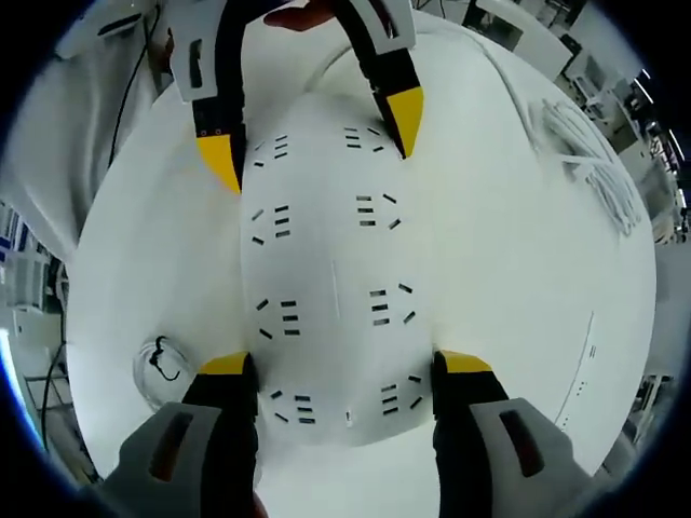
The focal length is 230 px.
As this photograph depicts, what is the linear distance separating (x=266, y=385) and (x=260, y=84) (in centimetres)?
24.1

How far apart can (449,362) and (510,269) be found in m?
0.092

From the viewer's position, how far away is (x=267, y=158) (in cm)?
11.5

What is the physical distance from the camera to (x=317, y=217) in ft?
0.340

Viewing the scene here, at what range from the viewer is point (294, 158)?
0.365 feet

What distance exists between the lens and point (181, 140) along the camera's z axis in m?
0.148

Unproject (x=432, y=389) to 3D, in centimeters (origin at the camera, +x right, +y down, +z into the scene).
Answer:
(4.2, 6.3, 9.2)

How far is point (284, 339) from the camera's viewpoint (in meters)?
0.097

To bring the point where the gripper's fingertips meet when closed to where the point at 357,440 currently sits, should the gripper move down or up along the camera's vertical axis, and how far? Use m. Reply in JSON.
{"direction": "down", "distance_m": 0.033}

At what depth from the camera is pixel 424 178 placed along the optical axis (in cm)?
13.9

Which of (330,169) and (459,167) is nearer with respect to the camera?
(330,169)

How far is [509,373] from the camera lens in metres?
0.116

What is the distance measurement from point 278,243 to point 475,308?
4.82 inches

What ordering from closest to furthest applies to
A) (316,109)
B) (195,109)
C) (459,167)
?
(195,109)
(316,109)
(459,167)

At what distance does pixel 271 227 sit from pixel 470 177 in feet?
0.455

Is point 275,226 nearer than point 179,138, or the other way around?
point 275,226

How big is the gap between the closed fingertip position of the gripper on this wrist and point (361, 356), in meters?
0.038

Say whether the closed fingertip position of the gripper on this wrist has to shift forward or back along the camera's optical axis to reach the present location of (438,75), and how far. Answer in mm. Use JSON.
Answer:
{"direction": "forward", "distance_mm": 35}

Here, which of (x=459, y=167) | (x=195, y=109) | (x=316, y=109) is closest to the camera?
(x=195, y=109)

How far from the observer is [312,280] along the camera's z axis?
0.100 metres

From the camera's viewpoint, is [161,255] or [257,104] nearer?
[161,255]

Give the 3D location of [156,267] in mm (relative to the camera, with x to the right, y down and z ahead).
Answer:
(-142, 6, 128)

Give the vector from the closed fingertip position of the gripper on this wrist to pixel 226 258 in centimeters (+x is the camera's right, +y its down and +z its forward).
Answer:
(-8.6, -5.6, 0.2)

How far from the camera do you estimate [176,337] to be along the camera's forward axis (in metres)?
0.119

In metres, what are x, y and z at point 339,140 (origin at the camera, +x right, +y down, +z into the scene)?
(-0.003, -0.065, 0.114)

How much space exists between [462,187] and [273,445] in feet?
0.720

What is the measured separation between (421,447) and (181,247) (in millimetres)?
215
